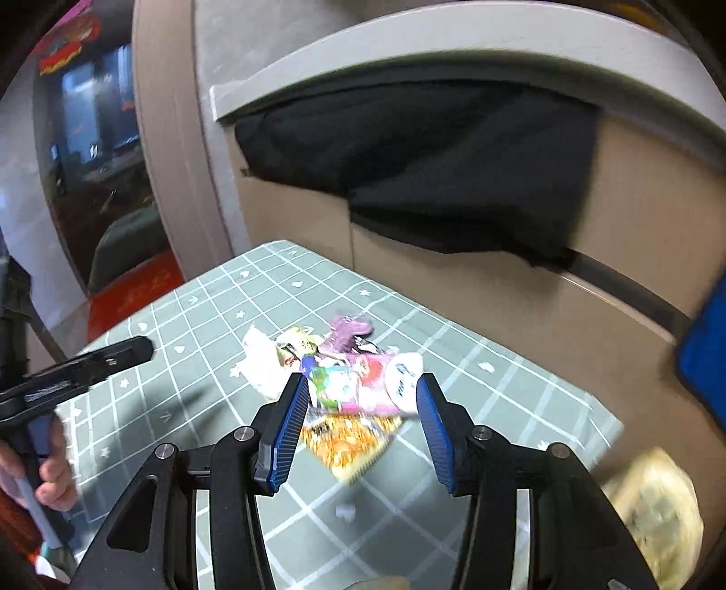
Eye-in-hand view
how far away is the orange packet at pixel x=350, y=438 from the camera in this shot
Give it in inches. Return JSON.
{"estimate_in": 8.3}
